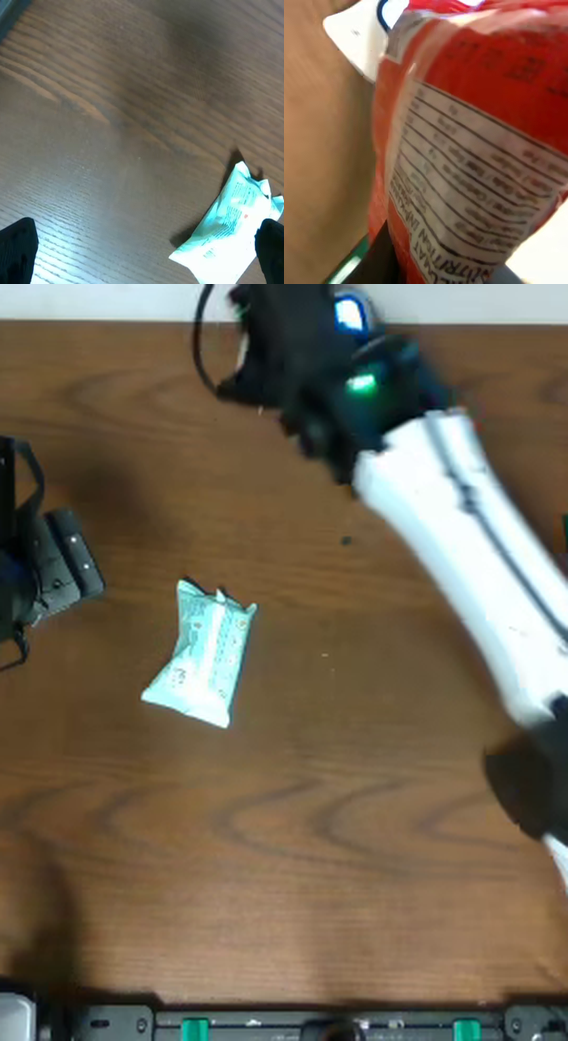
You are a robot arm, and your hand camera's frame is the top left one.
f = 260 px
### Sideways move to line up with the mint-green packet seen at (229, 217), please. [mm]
It's 90mm right.

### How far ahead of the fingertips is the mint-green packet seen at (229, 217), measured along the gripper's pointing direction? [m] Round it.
Close to 0.14m.

